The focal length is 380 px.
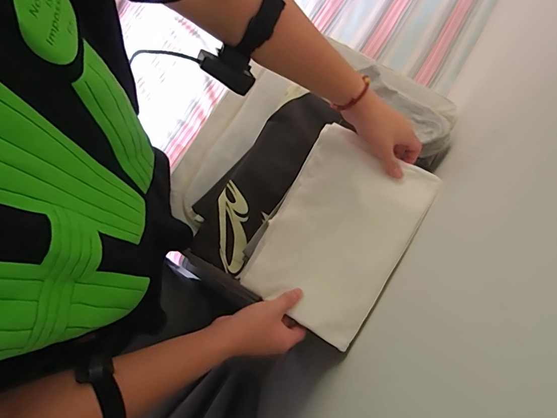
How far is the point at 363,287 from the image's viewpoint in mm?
532

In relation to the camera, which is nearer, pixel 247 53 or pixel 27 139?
pixel 27 139

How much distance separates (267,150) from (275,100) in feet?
0.30

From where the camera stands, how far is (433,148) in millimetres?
638

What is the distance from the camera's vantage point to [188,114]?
1055 millimetres

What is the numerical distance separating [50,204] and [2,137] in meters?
0.07

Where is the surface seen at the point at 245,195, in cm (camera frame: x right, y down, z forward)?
(-5.5, -2.2, 63.4)

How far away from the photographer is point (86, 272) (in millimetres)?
353

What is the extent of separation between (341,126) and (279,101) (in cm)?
13.6

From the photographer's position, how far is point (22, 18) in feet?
0.73

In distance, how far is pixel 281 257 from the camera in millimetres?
559

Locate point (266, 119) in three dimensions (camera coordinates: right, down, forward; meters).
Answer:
(-0.022, -0.161, 0.691)

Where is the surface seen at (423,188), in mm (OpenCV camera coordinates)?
(212, -30, 561)

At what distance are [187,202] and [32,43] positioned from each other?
1.467ft

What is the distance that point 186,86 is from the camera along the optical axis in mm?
1101

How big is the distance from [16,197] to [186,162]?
0.45 m

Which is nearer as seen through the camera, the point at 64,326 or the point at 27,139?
the point at 27,139

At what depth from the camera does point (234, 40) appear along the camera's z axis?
431mm

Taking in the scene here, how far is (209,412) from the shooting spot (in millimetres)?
694

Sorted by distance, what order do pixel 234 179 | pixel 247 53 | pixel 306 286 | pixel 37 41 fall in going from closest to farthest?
pixel 37 41 < pixel 247 53 < pixel 306 286 < pixel 234 179

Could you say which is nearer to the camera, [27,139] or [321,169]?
[27,139]

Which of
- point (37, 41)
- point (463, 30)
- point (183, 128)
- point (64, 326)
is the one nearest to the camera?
point (37, 41)

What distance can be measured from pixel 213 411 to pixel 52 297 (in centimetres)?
49.7
